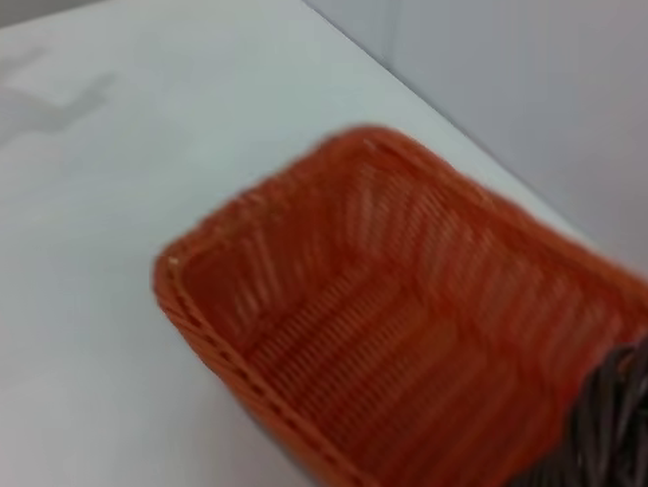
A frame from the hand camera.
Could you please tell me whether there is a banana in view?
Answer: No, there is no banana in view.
Checking: how far is the orange basket at column 415, row 369 from the spot at pixel column 31, row 458? (in centimeters) Answer in a sentence.
Answer: Measured point to point, the orange basket at column 415, row 369 and the spot at pixel column 31, row 458 are 24.1 centimeters apart.
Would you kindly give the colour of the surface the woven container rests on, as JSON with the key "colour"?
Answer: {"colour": "white"}
Let me know the depth of the orange basket at column 415, row 369. (in centimeters) Answer in a sentence.
Answer: Relative to the camera, the orange basket at column 415, row 369 sits at a depth of 53.8 centimeters.
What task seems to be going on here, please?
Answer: Possibly reaching towards or into a basket.
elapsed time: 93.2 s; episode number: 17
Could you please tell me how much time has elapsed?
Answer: The elapsed time is 93.2 s.
